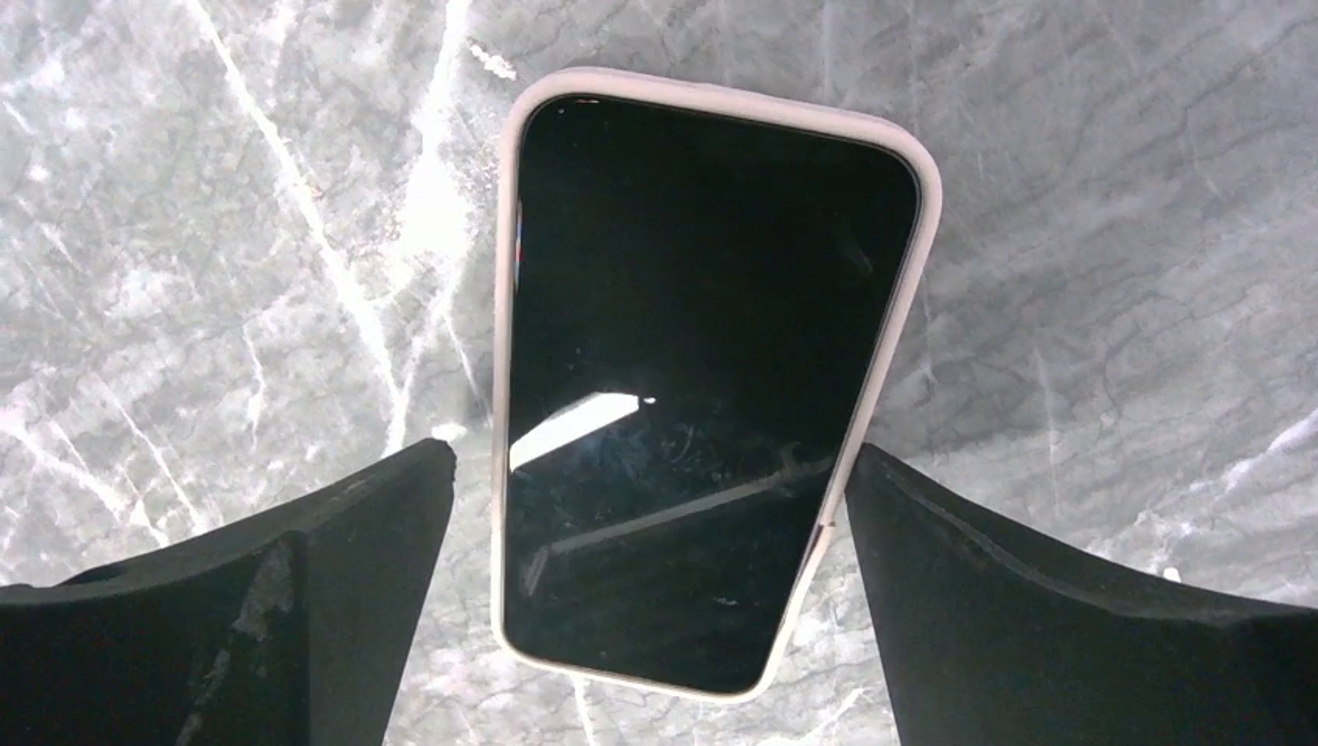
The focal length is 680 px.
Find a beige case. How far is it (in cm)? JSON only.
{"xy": [583, 81], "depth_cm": 11.2}
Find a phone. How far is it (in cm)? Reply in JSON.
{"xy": [720, 210], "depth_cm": 11.9}
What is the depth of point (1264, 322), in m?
0.126
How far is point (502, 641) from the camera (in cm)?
17.8
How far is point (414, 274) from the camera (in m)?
0.142
